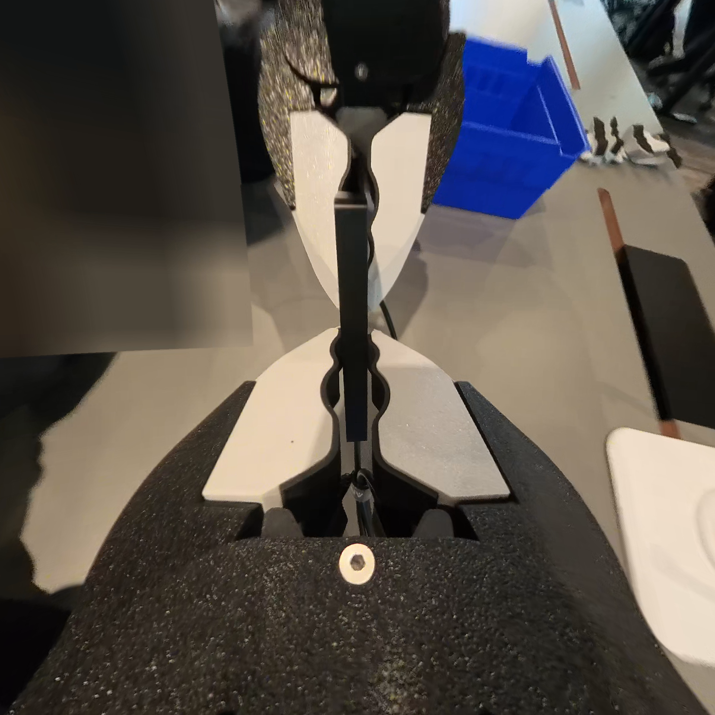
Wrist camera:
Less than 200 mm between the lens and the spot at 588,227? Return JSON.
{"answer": false}
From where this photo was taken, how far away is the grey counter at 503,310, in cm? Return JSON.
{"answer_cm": 34.1}
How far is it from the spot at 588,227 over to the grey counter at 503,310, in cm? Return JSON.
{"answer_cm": 22.7}
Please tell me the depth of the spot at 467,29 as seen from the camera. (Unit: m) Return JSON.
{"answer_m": 0.650}
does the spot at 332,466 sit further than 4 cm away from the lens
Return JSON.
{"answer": true}
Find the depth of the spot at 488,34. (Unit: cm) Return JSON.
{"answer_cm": 65.6}
